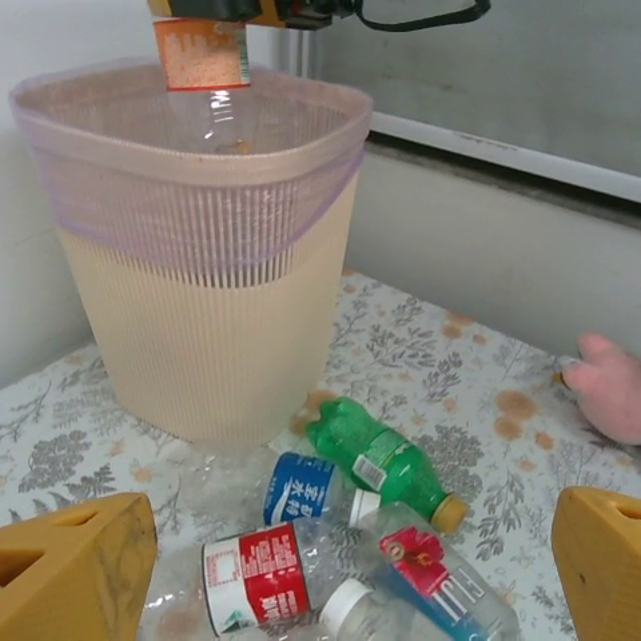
1. Move the pale pink bin seen at x=204, y=257, not the camera: which way, horizontally, gets it centred in the image?
Right
2. Which way should the gripper move sideways to get away from the orange label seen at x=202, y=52, left or right?
Right
3. Is the green bottle out of reach for the gripper fingertips if they can only go 26 inches in a straight line? Return a boolean.
False
4. In the wrist camera image, which vertical direction is the orange label from the green bottle? Reply with down or up.
Up
5. Regarding the picture, is the orange label down or up from the pale pink bin seen at x=204, y=257?
Up
